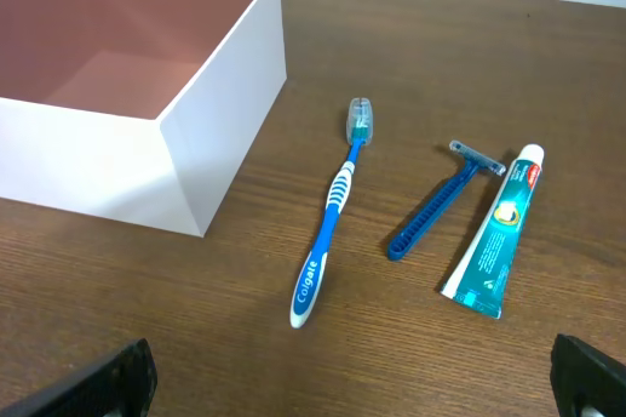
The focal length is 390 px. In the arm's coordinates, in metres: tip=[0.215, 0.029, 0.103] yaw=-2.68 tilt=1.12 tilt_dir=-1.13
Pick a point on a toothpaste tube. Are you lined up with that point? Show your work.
Toothpaste tube: at (500, 234)
Spot straight below the gripper: below the image
Error right in the image ≈ 0.104 m
Error up in the image ≈ 0.116 m
Image right, in the arm's axes = (cos(yaw), sin(yaw)) = (cos(-2.68), sin(-2.68)) = (-0.895, -0.445)
Image up, in the arm's axes = (-sin(yaw), cos(yaw)) = (0.445, -0.895)
Move = error right × image right + error up × image up = 0.104 × (-0.895, -0.445) + 0.116 × (0.445, -0.895) = (-0.041, -0.150) m
Target = tip + move = (0.215, 0.029) + (-0.041, -0.150) = (0.174, -0.121) m
Distance to move = √((-0.041)² + (-0.150)²) = 0.156 m
Lined up (within 0.02 m)? 0.156 ≥ 0.02, so no
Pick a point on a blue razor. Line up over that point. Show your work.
Blue razor: at (432, 211)
Spot straight below the gripper: below the image
Error right in the image ≈ 0.065 m
Error up in the image ≈ 0.141 m
Image right, in the arm's axes = (cos(yaw), sin(yaw)) = (cos(-2.68), sin(-2.68)) = (-0.895, -0.445)
Image up, in the arm's axes = (-sin(yaw), cos(yaw)) = (0.445, -0.895)
Move = error right × image right + error up × image up = 0.065 × (-0.895, -0.445) + 0.141 × (0.445, -0.895) = (0.005, -0.155) m
Target = tip + move = (0.215, 0.029) + (0.005, -0.155) = (0.220, -0.126) m
Distance to move = √(0.005² + (-0.155)²) = 0.155 m
Already lined up (within 0.02 m)? 0.155 ≥ 0.02, so no
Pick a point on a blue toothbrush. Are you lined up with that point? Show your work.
Blue toothbrush: at (332, 216)
Spot straight below the gripper: below the image
Error right in the image ≈ -0.003 m
Error up in the image ≈ 0.131 m
Image right, in the arm's axes = (cos(yaw), sin(yaw)) = (cos(-2.68), sin(-2.68)) = (-0.895, -0.445)
Image up, in the arm's axes = (-sin(yaw), cos(yaw)) = (0.445, -0.895)
Move = error right × image right + error up × image up = -0.003 × (-0.895, -0.445) + 0.131 × (0.445, -0.895) = (0.061, -0.116) m
Target = tip + move = (0.215, 0.029) + (0.061, -0.116) = (0.276, -0.087) m
Distance to move = √(0.061² + (-0.116)²) = 0.131 m
Lined up (within 0.02 m)? 0.131 ≥ 0.02, so no
